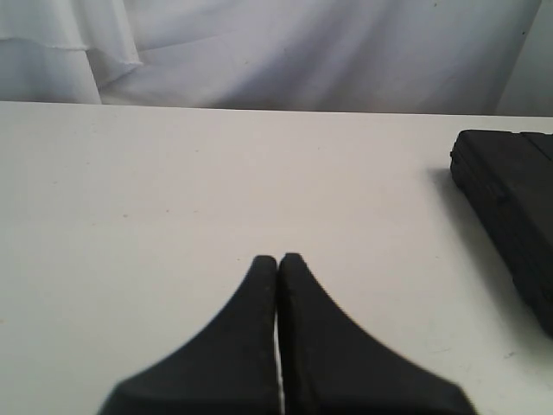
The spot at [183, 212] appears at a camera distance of 45 cm.
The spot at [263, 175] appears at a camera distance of 52 cm.
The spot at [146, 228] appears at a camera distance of 43 cm.
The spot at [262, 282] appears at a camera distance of 10 cm.
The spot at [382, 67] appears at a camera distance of 87 cm.
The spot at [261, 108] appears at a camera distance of 89 cm.
